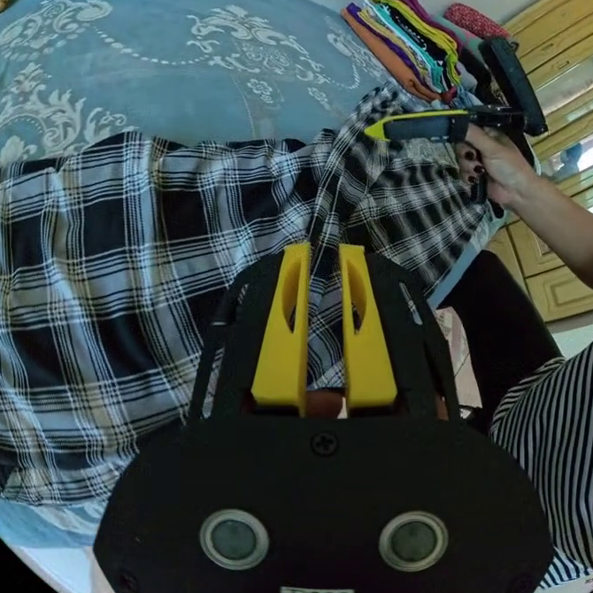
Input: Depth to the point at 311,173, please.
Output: I'd estimate 30.0 centimetres.
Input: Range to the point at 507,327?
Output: It's 43.2 centimetres away.
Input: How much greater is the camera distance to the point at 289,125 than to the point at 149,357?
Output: I'd say 14.1 centimetres.
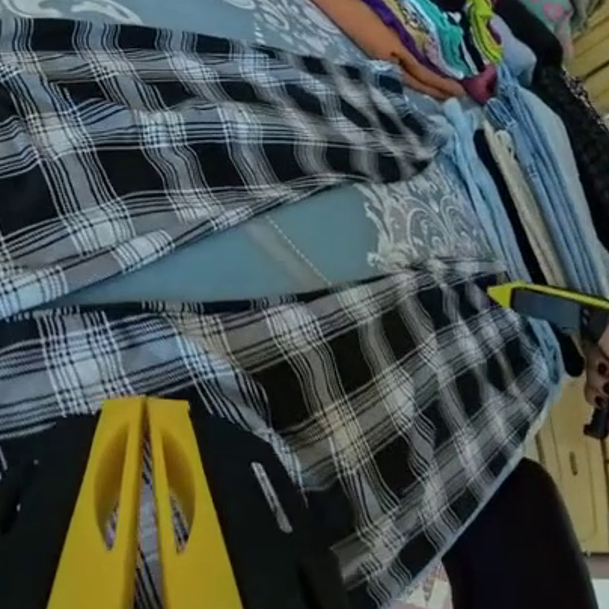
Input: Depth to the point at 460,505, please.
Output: I'd estimate 36.1 centimetres.
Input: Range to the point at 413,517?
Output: It's 31.4 centimetres away.
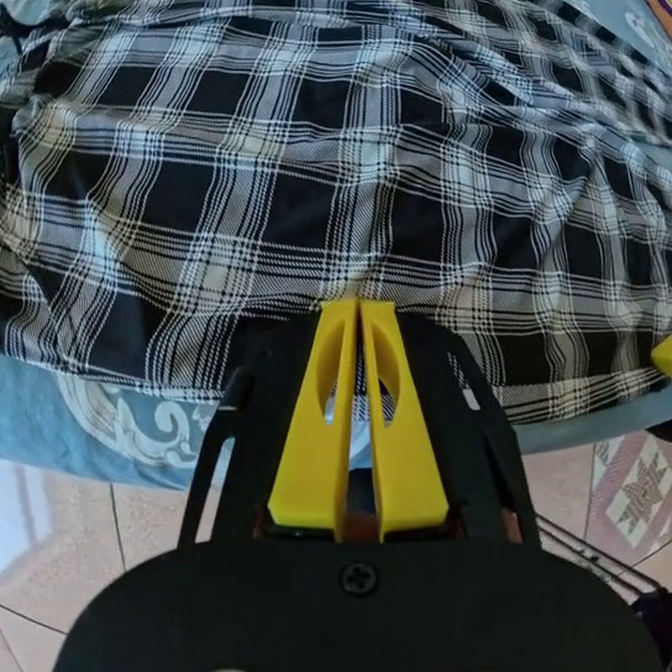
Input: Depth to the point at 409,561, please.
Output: I'd estimate 5.1 centimetres.
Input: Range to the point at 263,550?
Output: It's 5.4 centimetres away.
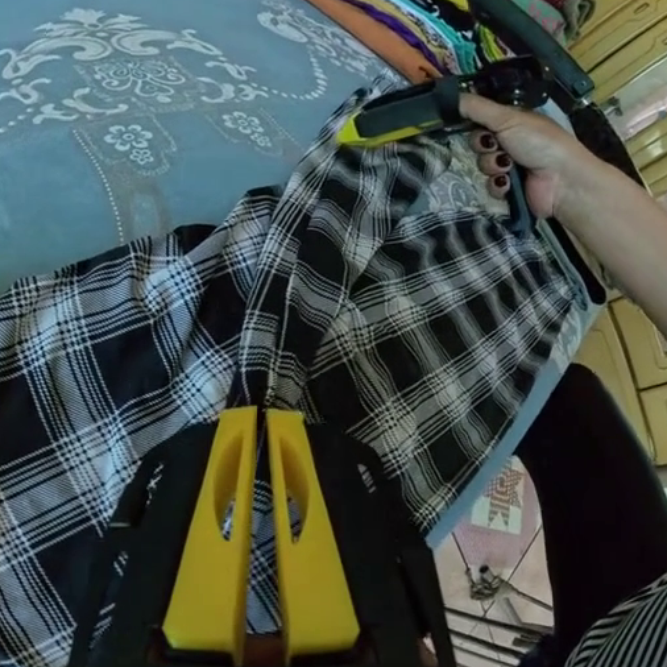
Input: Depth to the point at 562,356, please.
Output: I'd estimate 52.8 centimetres.
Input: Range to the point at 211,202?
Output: It's 31.2 centimetres away.
